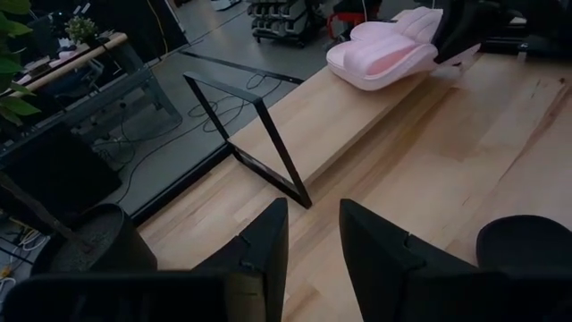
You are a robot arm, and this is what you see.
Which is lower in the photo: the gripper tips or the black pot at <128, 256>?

the black pot at <128, 256>

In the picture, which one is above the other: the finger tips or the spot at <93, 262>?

the finger tips

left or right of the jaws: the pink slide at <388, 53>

right

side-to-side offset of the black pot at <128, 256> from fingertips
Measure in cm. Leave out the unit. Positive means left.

+20.8

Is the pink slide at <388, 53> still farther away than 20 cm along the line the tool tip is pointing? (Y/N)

Y

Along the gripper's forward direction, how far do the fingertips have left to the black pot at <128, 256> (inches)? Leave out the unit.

7.8

